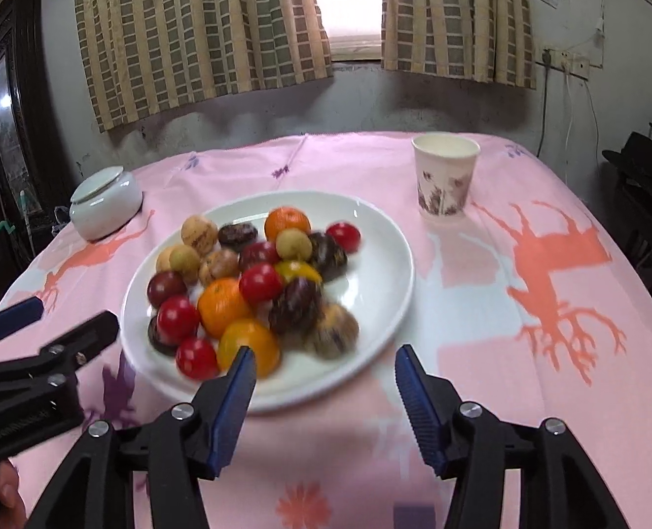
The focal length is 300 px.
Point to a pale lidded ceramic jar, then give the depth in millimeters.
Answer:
(105,205), 370 millimeters

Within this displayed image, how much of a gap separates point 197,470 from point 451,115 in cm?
105.4

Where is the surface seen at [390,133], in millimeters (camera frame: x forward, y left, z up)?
(514, -119, 242)

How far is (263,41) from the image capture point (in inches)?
27.16

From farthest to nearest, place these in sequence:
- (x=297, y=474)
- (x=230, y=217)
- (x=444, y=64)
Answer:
1. (x=444, y=64)
2. (x=230, y=217)
3. (x=297, y=474)

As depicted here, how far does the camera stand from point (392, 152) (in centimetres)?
44.2

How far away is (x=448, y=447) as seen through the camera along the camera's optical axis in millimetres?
65

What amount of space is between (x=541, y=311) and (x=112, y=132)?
1453mm

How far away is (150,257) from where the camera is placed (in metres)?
0.274

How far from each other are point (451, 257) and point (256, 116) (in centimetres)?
90.3

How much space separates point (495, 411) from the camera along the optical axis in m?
0.153

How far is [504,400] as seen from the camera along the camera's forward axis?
0.513ft

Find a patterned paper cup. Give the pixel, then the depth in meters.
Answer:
(445, 176), 0.269 meters

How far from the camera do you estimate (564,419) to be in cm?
13.1

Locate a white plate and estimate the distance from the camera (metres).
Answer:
(381,259), 0.260 metres

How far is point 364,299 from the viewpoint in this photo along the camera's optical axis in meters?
0.237

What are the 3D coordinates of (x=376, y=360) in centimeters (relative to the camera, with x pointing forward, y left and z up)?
(20.2, -3.5, -6.7)

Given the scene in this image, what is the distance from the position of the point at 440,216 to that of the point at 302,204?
151 millimetres

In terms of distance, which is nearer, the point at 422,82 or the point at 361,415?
the point at 361,415

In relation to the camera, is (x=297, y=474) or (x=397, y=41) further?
(x=397, y=41)
